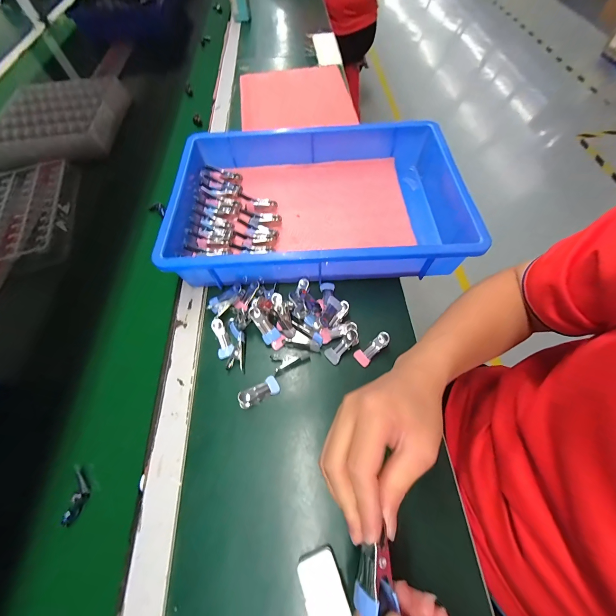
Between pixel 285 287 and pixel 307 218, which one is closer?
pixel 285 287

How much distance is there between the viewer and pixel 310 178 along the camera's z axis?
502mm

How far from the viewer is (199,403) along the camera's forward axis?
338mm

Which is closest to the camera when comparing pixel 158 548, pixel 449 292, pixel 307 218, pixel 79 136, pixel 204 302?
pixel 158 548

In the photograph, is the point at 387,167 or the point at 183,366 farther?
the point at 387,167

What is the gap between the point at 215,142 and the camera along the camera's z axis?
47.5 cm

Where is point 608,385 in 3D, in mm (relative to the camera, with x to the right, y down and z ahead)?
(215, 56, 192)

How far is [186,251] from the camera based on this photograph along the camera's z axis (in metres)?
0.40

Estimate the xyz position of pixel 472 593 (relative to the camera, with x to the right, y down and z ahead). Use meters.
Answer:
(0.152, 0.263, 0.246)

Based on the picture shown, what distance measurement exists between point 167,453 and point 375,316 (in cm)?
31.6

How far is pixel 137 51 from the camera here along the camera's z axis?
2.936 ft

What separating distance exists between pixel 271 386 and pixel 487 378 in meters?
0.31

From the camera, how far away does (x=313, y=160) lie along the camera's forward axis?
506 millimetres

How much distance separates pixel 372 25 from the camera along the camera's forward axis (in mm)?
1227

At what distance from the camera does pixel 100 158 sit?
57.9cm

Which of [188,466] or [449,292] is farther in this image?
[449,292]

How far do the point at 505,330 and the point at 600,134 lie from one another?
82.04 inches

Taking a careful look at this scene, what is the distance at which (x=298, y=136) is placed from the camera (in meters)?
0.47

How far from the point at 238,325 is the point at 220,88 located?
0.66 meters

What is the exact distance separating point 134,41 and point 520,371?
1367 mm

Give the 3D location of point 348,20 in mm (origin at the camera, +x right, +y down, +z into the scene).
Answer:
(177, -1272, 1182)

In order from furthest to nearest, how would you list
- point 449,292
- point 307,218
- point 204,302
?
point 449,292 → point 307,218 → point 204,302

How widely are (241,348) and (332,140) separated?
1.305 feet
